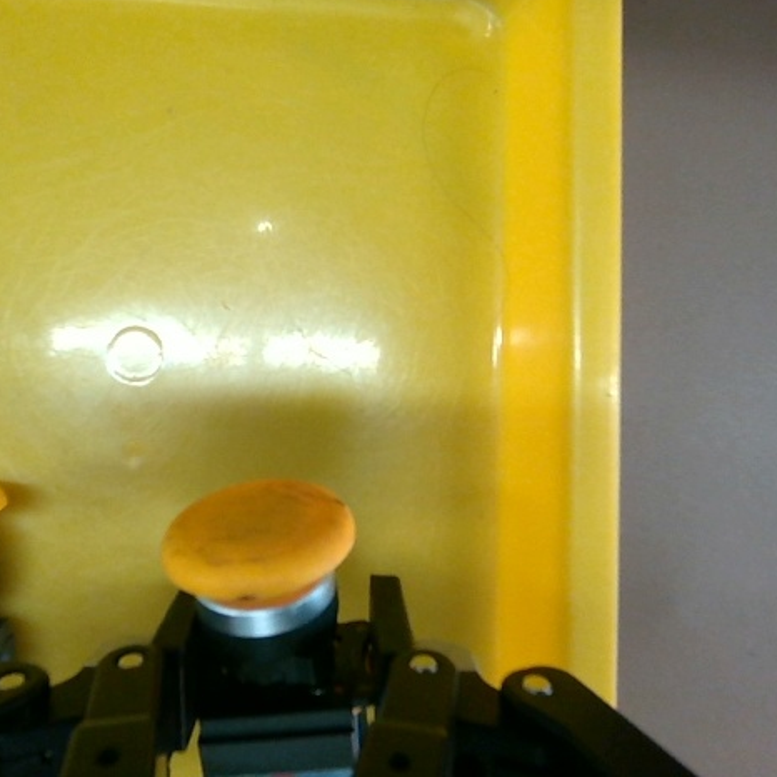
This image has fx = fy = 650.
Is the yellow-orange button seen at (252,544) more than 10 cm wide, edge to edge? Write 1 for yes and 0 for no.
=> 0
